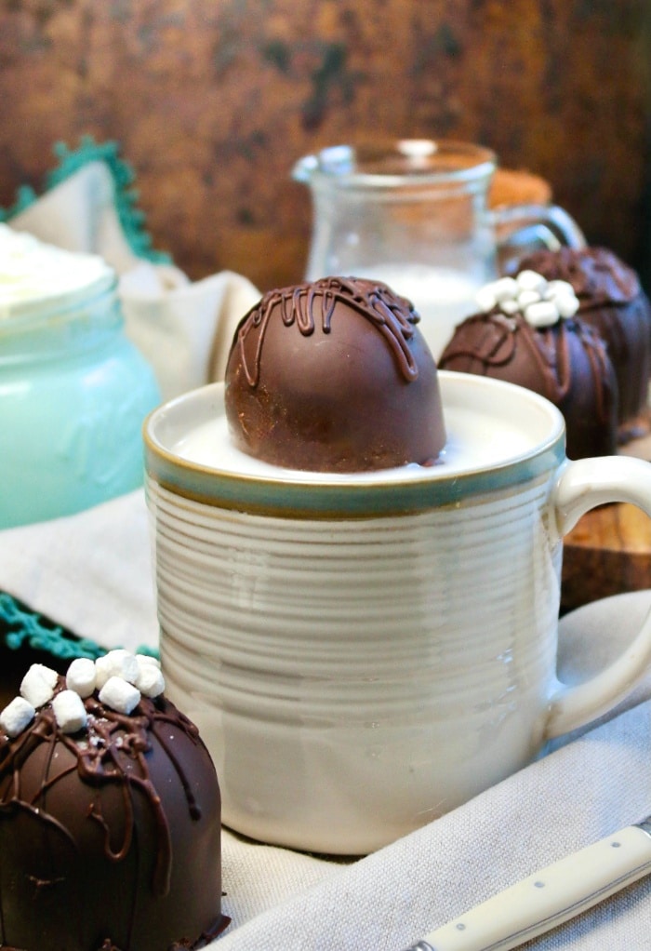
need width of the chocolate bomb at (334, 381)
I need it in mm. A rough figure will do. Answer: about 50 millimeters
need width of the glass milk jug at (420, 222)
I need it in mm. A rough figure will do. Answer: about 103 millimeters
Distance from camera: which is greater, the chocolate bomb at (334, 381) or the glass milk jug at (420, 222)? Answer: the glass milk jug
